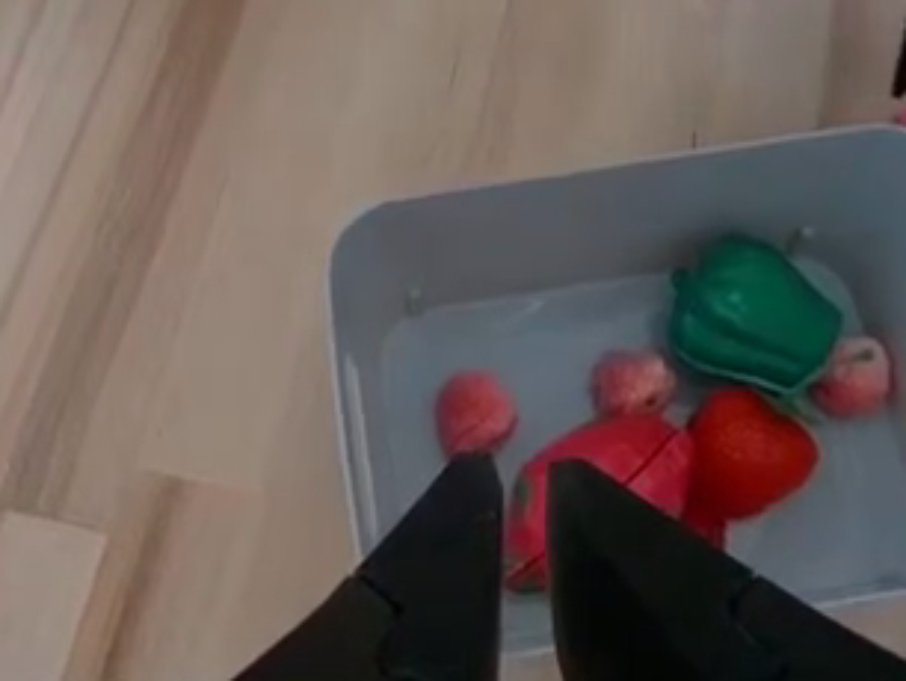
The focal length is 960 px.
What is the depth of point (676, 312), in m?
0.333
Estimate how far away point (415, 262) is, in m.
0.331
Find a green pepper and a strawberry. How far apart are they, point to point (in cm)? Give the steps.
Green pepper: pixel (753, 318), depth ≈ 31.8 cm
Strawberry: pixel (759, 454), depth ≈ 30.6 cm
Difference in the image plane ≈ 4.4 cm
Depth difference = 31.8 − 30.6 = 1.2 cm
Distance = √(difference in the image plane² + depth difference²) = √(4.4² + 1.2²) = 4.6 cm
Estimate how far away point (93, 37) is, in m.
0.417
